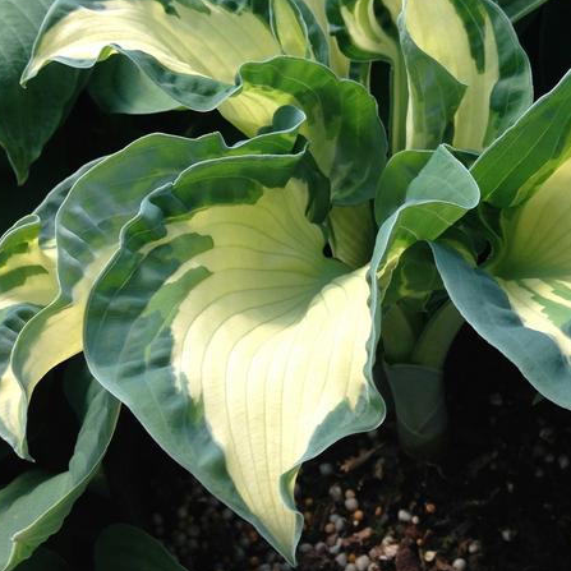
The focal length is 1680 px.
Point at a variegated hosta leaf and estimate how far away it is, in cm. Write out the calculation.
Position in the image: (238, 332)
Edges: (203, 164), (291, 558)
Size in the image = √((291 - 203)² + (558 - 164)²) = 404 px
Actual size ≈ 11.1 cm
Depth = focal length · actual size / size in the image = 1680 · 11.1 / 404 = 46.2 cm
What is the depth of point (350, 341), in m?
0.455
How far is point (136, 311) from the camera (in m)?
0.460
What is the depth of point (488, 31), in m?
0.521
